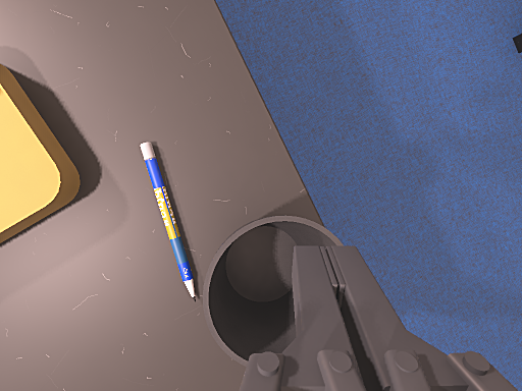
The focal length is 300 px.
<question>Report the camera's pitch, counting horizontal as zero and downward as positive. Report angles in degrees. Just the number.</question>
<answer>82</answer>
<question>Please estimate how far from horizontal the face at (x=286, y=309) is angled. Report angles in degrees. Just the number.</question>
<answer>79</answer>
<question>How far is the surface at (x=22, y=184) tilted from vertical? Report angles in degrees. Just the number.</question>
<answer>90</answer>
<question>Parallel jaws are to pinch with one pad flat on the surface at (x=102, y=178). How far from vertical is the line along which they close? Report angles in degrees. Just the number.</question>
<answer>0</answer>
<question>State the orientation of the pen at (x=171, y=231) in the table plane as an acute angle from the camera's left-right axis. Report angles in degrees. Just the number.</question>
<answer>73</answer>
